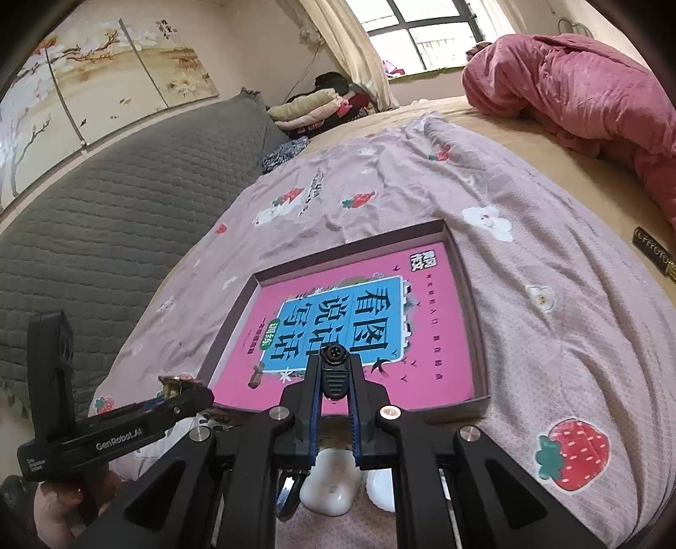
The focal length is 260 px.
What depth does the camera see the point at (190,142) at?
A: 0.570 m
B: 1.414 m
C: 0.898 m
C: 0.898 m
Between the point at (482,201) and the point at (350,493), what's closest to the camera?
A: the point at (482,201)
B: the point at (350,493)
B: the point at (350,493)
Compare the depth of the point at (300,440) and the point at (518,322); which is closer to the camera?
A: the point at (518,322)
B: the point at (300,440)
B: the point at (300,440)
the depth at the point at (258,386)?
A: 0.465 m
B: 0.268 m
B: 0.268 m
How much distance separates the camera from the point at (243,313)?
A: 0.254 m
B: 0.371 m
B: 0.371 m
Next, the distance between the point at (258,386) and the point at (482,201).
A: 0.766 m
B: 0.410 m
B: 0.410 m
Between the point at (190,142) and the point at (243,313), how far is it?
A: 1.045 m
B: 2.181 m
A: 1.045 m
